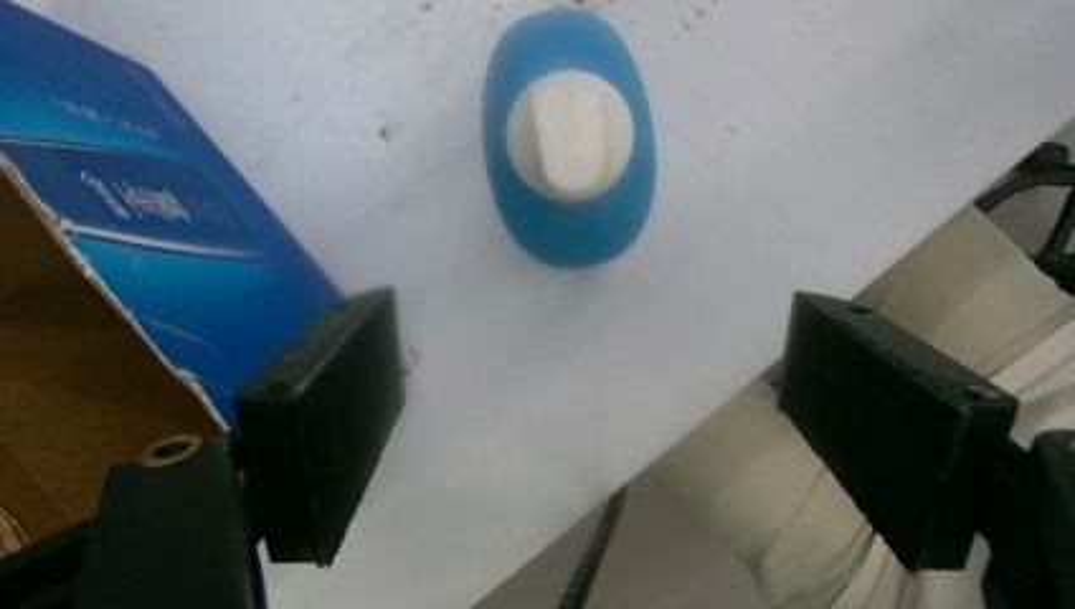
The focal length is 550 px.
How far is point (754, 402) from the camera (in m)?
0.473
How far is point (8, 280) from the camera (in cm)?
24.8
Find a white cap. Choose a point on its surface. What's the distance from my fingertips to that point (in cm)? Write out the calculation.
Where the fingertips would meet: pixel (584, 341), depth ≈ 11.4 cm
White cap: pixel (569, 120), depth ≈ 13.3 cm
Ahead = object depth - fingertip depth = 13.3 - 11.4 = 1.9 cm
Right of the fingertips ≈ -0.2 cm
Down from the fingertips ≈ -5.2 cm
Distance = sqrt(ahead^2 + right^2 + down^2) = sqrt(1.9^2 + (-0.2)^2 + (-5.2)^2) = 5.5 cm
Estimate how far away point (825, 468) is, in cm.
45.9
